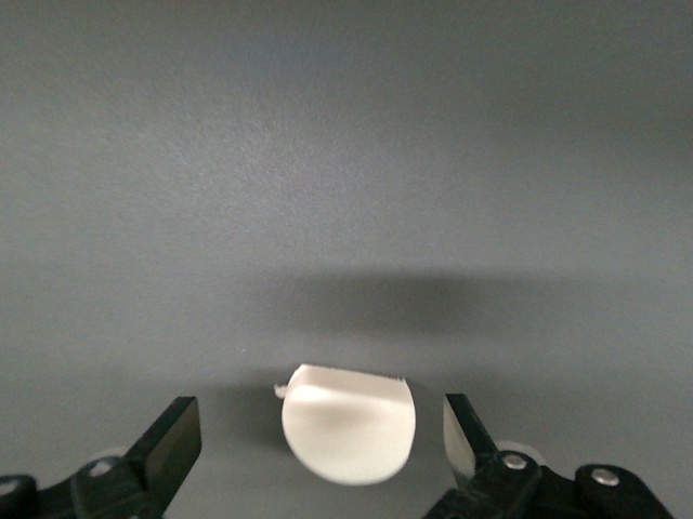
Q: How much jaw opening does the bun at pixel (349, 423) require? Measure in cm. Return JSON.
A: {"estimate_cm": 6.1}
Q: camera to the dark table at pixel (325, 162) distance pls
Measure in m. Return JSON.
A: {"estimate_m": 0.202}
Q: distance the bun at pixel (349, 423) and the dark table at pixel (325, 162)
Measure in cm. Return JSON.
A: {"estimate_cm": 12.2}
